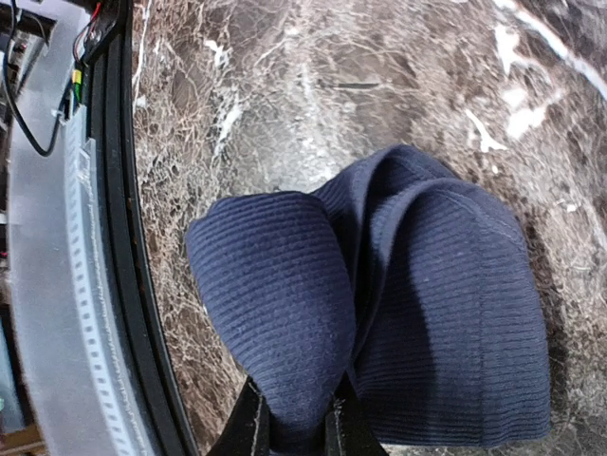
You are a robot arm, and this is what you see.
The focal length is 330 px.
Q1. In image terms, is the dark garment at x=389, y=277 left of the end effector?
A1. no

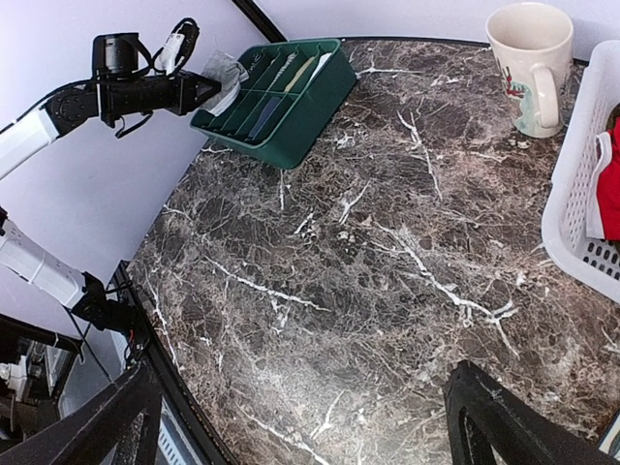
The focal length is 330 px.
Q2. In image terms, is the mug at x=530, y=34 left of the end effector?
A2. no

